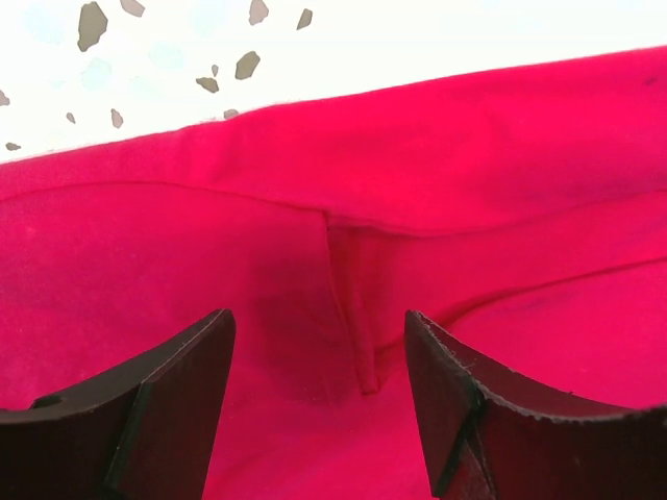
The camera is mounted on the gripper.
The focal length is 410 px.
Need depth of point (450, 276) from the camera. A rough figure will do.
roughly 19 centimeters
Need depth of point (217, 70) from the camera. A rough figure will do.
roughly 18 centimeters
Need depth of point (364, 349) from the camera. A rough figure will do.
roughly 19 centimeters
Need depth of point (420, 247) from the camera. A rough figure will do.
roughly 19 centimeters
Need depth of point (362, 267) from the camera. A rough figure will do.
roughly 19 centimeters
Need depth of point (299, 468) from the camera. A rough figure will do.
roughly 21 centimeters
